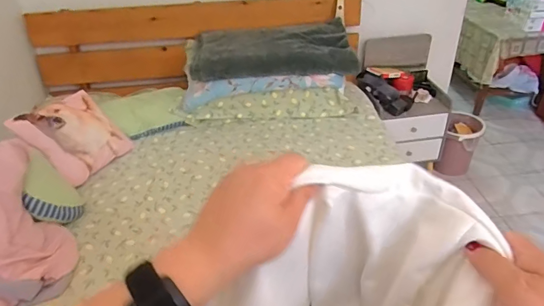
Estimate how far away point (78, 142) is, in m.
1.373
